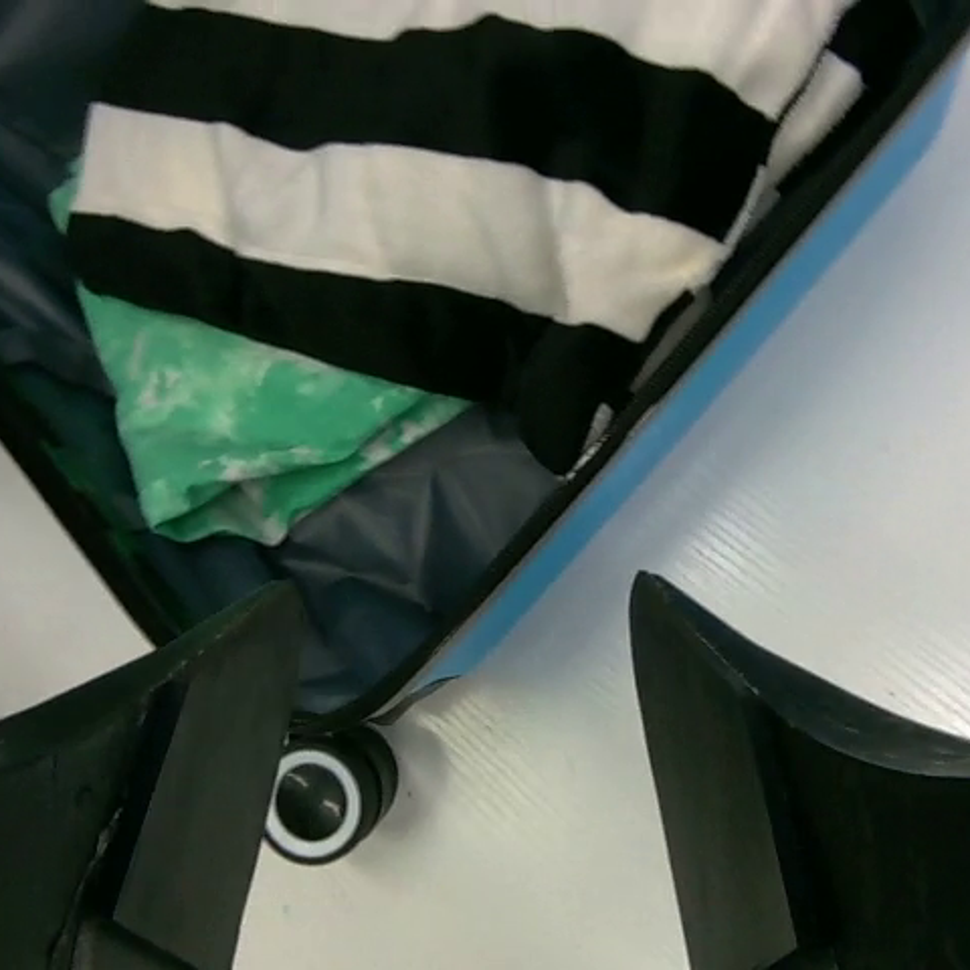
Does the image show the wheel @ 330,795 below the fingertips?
Yes.

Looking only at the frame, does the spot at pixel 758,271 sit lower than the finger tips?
No.

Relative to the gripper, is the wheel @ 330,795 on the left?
Yes.

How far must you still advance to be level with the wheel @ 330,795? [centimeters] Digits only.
4.1

